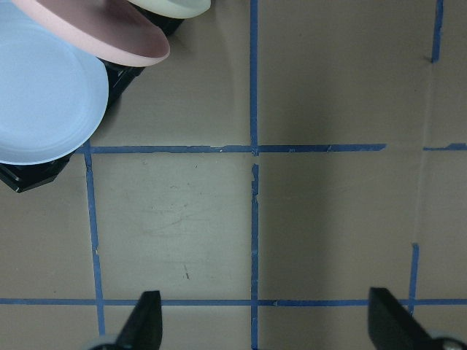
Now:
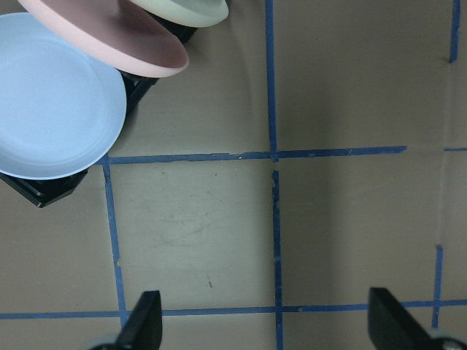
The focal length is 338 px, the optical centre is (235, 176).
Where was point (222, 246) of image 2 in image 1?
[201, 238]
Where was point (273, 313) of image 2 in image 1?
[249, 307]
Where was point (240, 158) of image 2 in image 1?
[221, 151]
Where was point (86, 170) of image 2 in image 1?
[67, 159]
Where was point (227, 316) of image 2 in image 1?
[204, 308]
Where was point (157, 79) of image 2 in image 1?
[141, 70]
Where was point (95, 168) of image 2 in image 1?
[76, 156]
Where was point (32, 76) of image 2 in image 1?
[15, 62]
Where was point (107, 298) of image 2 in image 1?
[84, 286]
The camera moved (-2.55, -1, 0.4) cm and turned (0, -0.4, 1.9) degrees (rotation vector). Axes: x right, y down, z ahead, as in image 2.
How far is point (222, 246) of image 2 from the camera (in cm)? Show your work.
Same point in image 1: (201, 238)
Lens distortion: small
Without the rotation = (201, 238) rotated by (0, 0.4, -1.9) degrees = (205, 239)
Parallax in x = 205 − 222 = -17 px
Pixels from centre = 205 − 235 = -30 px
Depth = (focal length × move right − pixels from centre × move ahead) / parallax = (338 × (-2.55) − (-30) × 0.4) / (-17) = (-861.9 − (-12)) / (-17) = -849.9 / (-17) = 50.0 cm
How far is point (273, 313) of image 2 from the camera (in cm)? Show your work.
Same point in image 1: (249, 307)
Lens distortion: small
Without the rotation = (249, 307) rotated by (0, 0.4, -1.9) degrees = (256, 306)
Parallax in x = 256 − 273 = -17 px
Pixels from centre = 256 − 235 = 21 px
Depth = (focal length × move right − pixels from centre × move ahead) / parallax = (338 × (-2.55) − 21 × 0.4) / (-17) = (-861.9 − 8.4) / (-17) = -870.3 / (-17) = 51.2 cm
